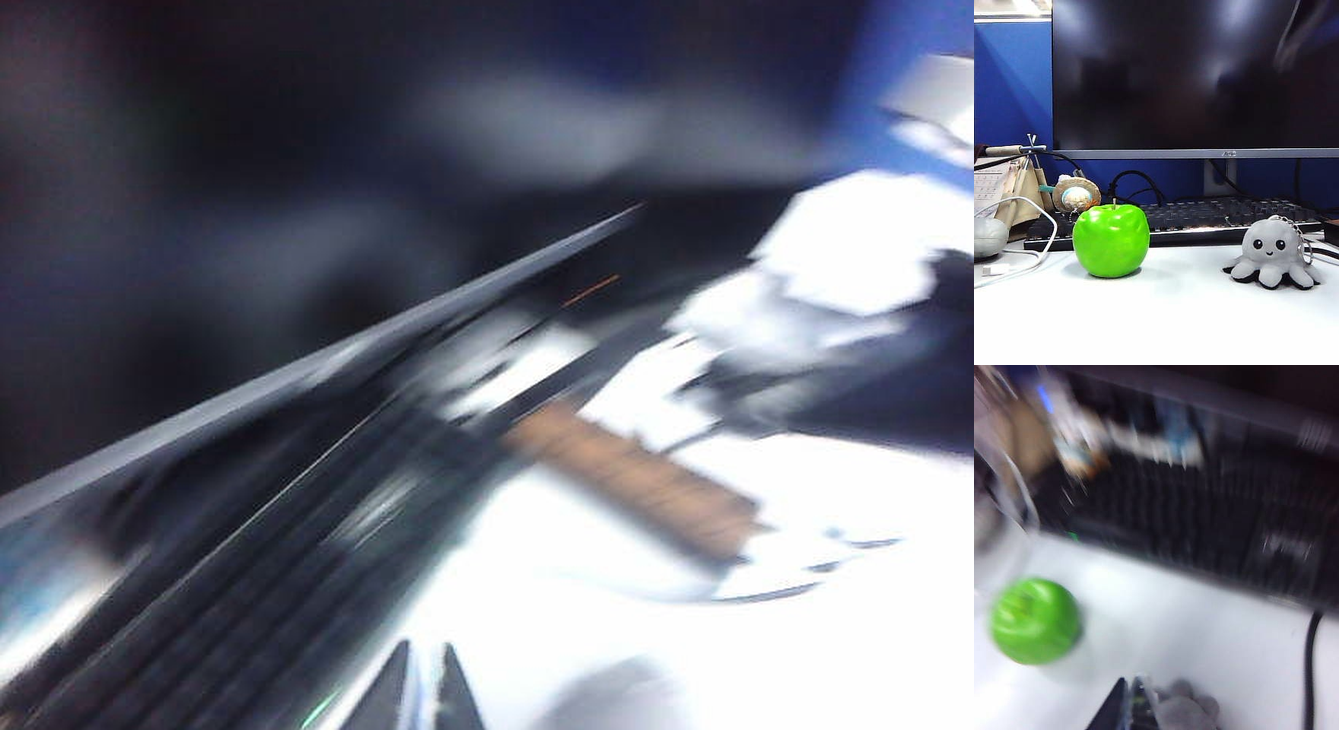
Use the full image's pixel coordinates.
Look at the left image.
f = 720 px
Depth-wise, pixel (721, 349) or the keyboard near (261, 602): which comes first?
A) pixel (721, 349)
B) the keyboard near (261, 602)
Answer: B
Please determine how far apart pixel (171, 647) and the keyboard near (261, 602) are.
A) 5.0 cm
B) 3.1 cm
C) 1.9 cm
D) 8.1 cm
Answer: A
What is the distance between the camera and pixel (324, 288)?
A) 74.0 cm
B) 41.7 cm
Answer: B
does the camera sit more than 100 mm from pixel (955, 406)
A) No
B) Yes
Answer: B
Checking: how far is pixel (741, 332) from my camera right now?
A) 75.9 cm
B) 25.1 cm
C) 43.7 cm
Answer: A
